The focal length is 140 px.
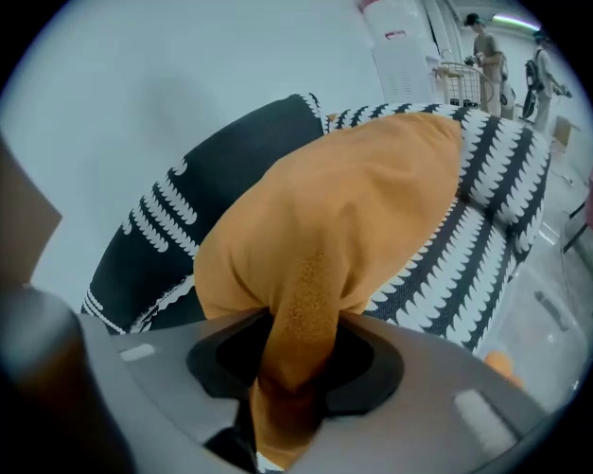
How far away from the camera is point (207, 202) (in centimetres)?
35.7

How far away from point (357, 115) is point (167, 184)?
574 millimetres

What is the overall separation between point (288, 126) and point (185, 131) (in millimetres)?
316

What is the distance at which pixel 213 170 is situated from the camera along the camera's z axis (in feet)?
1.111

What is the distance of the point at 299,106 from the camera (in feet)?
1.202

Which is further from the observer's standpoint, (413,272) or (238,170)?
(238,170)

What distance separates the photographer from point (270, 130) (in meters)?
0.360

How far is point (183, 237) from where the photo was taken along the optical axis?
1.169ft

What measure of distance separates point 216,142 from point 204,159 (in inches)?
2.40

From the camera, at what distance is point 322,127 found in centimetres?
40.3

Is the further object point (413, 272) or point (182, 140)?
point (182, 140)

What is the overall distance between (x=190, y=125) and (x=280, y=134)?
27.9cm

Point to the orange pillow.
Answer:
(342, 203)

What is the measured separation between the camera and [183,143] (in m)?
0.316

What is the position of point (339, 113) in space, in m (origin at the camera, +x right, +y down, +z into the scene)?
(0.147, -0.422, 0.386)

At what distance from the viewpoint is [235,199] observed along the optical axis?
38.5 cm

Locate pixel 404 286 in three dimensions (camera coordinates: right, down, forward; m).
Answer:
(0.150, 0.068, 0.165)

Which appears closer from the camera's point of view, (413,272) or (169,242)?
(413,272)
